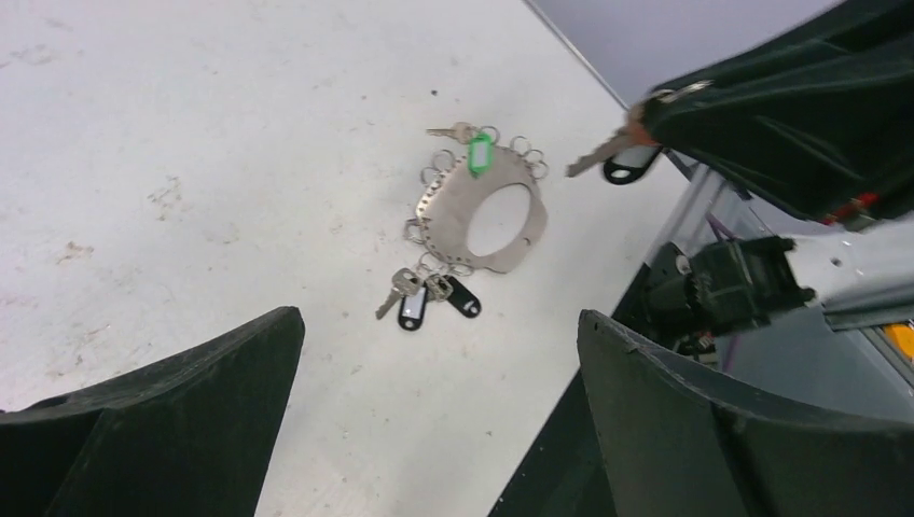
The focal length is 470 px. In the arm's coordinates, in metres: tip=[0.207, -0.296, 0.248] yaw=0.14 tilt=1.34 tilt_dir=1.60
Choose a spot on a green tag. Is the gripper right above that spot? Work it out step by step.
Green tag: pixel (481, 144)
Going straight down, the gripper lands at: (310, 406)
Offset right in the picture: about 0.134 m
Offset up in the picture: about 0.271 m
Picture right, in the arm's axes = (cos(yaw), sin(yaw)) = (cos(0.14), sin(0.14)) = (0.990, 0.140)
Picture up, in the arm's axes = (-sin(yaw), cos(yaw)) = (-0.140, 0.990)
Move = offset right * picture right + offset up * picture up = 0.134 * (0.990, 0.140) + 0.271 * (-0.140, 0.990) = (0.095, 0.287) m
New position = tip + move = (0.207, -0.296) + (0.095, 0.287) = (0.302, -0.009) m
Distance to move = sqrt(0.095^2 + 0.287^2) = 0.302 m
Lined up (within 0.02 m)? 0.302 >= 0.02, so no
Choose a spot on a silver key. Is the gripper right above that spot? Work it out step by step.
Silver key: pixel (407, 282)
Going straight down, the gripper lands at: (310, 406)
Offset right in the picture: about 0.068 m
Offset up in the picture: about 0.108 m
Picture right, in the arm's axes = (cos(yaw), sin(yaw)) = (cos(0.14), sin(0.14)) = (0.990, 0.140)
Picture up, in the arm's axes = (-sin(yaw), cos(yaw)) = (-0.140, 0.990)
Move = offset right * picture right + offset up * picture up = 0.068 * (0.990, 0.140) + 0.108 * (-0.140, 0.990) = (0.052, 0.116) m
New position = tip + move = (0.207, -0.296) + (0.052, 0.116) = (0.259, -0.180) m
Distance to move = sqrt(0.052^2 + 0.116^2) = 0.127 m
Lined up (within 0.02 m)? 0.127 >= 0.02, so no
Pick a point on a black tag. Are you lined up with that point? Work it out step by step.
Black tag: pixel (461, 298)
Going straight down, the gripper lands at: (310, 406)
Offset right in the picture: about 0.119 m
Offset up in the picture: about 0.101 m
Picture right, in the arm's axes = (cos(yaw), sin(yaw)) = (cos(0.14), sin(0.14)) = (0.990, 0.140)
Picture up, in the arm's axes = (-sin(yaw), cos(yaw)) = (-0.140, 0.990)
Move = offset right * picture right + offset up * picture up = 0.119 * (0.990, 0.140) + 0.101 * (-0.140, 0.990) = (0.104, 0.117) m
New position = tip + move = (0.207, -0.296) + (0.104, 0.117) = (0.311, -0.179) m
Distance to move = sqrt(0.104^2 + 0.117^2) = 0.157 m
Lined up (within 0.02 m)? 0.157 >= 0.02, so no
